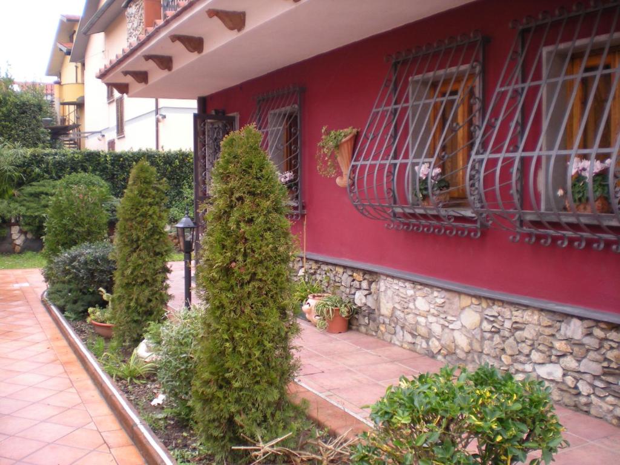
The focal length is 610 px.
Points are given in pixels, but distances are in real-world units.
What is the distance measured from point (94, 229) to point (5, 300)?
2103mm

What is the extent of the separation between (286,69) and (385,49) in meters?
2.26

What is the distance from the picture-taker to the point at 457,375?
504cm

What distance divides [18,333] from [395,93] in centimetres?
541

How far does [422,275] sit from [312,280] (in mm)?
2083

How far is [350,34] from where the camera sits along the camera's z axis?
6383 millimetres

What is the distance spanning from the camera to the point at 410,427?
2541mm

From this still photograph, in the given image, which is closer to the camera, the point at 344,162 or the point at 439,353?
the point at 439,353

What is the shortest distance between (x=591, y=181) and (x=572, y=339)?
114cm

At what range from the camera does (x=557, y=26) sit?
14.4ft

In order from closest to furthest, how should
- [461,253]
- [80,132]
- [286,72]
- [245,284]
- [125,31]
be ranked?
[245,284], [461,253], [286,72], [125,31], [80,132]

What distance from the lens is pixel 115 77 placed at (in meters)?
10.2

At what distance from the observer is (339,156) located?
22.0ft

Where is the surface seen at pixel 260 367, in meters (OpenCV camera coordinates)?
(-0.28, 0.77, 3.44)

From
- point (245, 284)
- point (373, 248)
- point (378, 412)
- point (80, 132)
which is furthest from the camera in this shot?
point (80, 132)

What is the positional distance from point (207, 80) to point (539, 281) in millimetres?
6374

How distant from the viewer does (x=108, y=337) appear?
6.97 meters

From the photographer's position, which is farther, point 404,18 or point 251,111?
point 251,111

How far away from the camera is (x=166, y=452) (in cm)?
384

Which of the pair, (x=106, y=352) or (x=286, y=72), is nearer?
(x=106, y=352)

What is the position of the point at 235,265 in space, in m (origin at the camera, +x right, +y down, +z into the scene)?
(-0.42, 0.19, 3.46)

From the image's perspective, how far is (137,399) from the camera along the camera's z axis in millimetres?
4926

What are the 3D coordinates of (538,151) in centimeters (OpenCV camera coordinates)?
(168, -60, 446)
